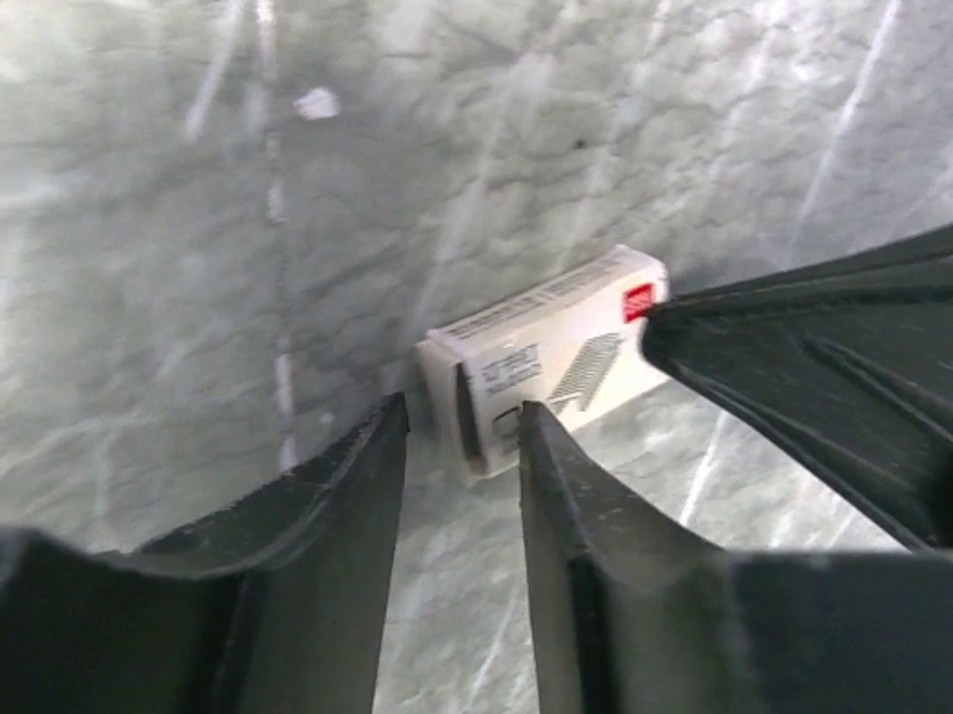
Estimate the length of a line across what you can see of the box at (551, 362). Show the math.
Actual span ~ 5.1 cm
Edge pixels: (437, 415), (642, 321)
Apparent span = sqrt((642 - 437)**2 + (415 - 321)**2) = 226 px
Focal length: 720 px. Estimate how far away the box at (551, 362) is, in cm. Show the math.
Depth = focal length * actual span / apparent span = 720 * 5.1 / 226 = 16.2 cm
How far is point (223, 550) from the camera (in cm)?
7.1
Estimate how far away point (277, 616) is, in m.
0.063
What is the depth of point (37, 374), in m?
0.118
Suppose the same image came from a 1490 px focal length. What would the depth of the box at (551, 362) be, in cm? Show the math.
Depth = focal length * actual span / apparent span = 1490 * 5.1 / 226 = 33.6 cm
